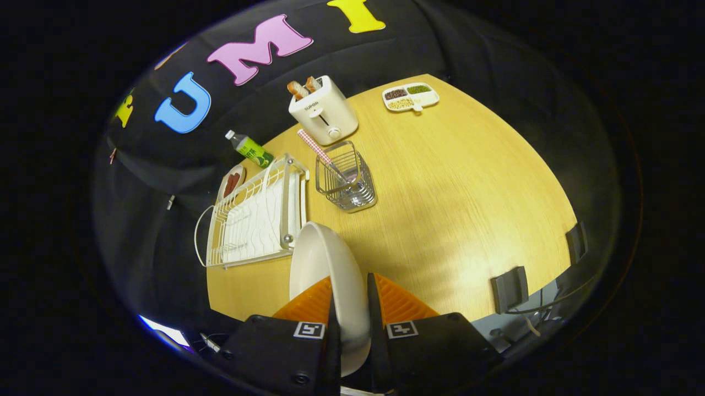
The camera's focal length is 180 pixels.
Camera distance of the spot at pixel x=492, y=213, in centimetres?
21.8 centimetres
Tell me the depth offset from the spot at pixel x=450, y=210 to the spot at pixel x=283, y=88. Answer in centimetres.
24.5 centimetres
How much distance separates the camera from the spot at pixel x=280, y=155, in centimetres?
55.2 centimetres
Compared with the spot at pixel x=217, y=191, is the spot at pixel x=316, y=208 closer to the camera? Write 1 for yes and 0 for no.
1
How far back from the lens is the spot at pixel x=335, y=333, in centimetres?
6.5 centimetres
